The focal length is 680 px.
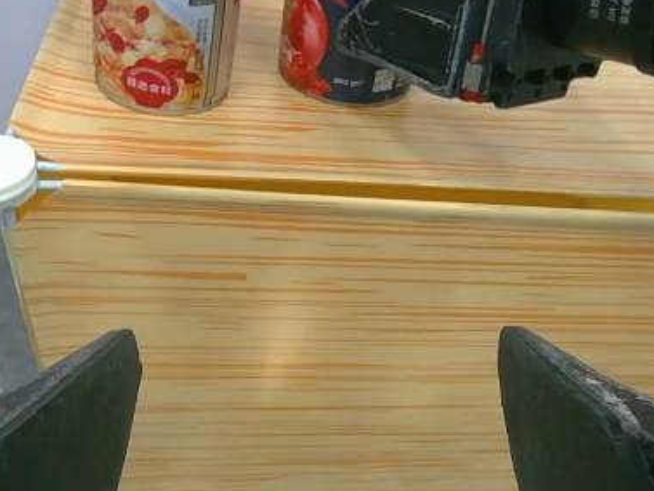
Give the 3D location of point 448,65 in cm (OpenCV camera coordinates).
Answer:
(4.3, -6.4, 24.0)

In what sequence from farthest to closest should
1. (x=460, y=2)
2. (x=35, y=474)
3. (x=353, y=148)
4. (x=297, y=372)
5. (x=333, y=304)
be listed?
(x=297, y=372) > (x=333, y=304) > (x=353, y=148) > (x=460, y=2) > (x=35, y=474)

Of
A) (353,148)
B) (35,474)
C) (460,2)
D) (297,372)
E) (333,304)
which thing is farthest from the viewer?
(297,372)

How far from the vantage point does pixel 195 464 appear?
431 millimetres

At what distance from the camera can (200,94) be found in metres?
0.31

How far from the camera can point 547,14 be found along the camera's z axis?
0.22m

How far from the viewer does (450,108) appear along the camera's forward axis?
0.34 m

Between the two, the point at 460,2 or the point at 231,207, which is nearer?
the point at 460,2

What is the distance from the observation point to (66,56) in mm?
327

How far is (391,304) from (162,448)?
0.599ft

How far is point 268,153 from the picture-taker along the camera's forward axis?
0.964ft

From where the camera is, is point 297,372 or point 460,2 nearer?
point 460,2

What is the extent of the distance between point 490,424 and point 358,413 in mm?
87

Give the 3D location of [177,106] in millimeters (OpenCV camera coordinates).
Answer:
(-67, -63, 307)

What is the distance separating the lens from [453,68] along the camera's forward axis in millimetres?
238

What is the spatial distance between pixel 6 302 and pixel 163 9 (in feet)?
1.41

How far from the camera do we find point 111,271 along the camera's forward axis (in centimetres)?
29.9

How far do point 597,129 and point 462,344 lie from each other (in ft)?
0.43

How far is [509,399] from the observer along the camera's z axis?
13.7 cm

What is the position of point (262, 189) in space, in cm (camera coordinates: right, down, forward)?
(-2.6, -2.3, 28.0)

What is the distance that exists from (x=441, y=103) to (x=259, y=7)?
132mm

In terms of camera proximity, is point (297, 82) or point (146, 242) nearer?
point (146, 242)

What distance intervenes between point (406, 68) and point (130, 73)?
0.12m
